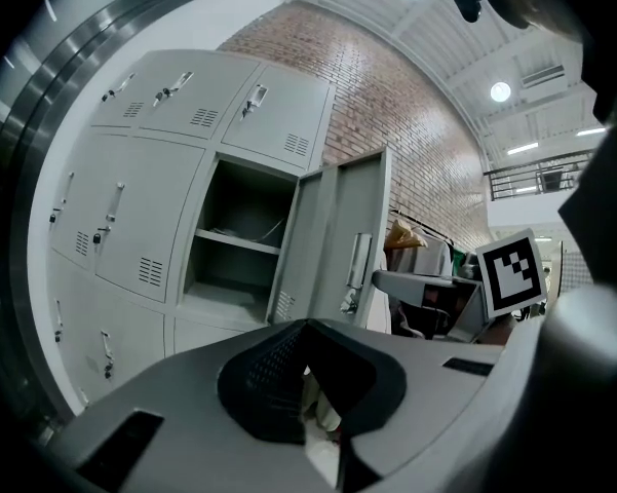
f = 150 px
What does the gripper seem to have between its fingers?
It doesn't clearly hold anything; some pale material shows in the gap between its black fingers, but it's hard to tell what it is.
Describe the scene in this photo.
A bank of light grey metal lockers stands in front of a brick wall, and the gripper is in the foreground. To the right are what look like clothes on a rack and a square black-and-white marker. Above them is a white ceiling with lights, and a railing runs along an upper level.
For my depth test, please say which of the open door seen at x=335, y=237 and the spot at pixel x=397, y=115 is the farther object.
the spot at pixel x=397, y=115
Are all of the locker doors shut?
No, one locker door is standing open while the other visible ones are shut.
